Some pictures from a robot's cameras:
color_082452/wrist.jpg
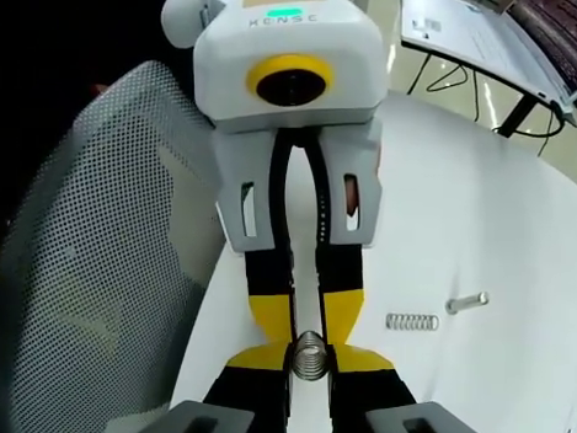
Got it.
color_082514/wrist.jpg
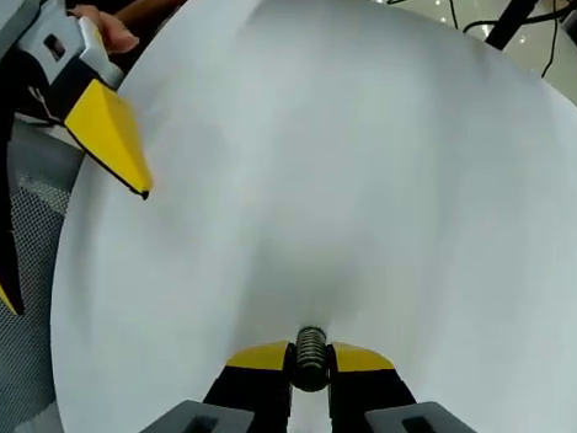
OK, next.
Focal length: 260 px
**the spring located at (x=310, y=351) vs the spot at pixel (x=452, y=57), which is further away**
the spot at pixel (x=452, y=57)

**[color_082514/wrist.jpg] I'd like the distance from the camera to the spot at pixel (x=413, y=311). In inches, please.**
about 5.4 inches

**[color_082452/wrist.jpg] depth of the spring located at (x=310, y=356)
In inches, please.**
about 4.1 inches

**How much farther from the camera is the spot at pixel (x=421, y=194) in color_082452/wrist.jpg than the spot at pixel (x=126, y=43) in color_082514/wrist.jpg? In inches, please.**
6.7 inches

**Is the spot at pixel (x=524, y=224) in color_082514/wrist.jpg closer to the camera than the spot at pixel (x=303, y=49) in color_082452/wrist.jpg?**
no

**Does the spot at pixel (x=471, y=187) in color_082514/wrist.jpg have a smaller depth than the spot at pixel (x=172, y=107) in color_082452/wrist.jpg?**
yes

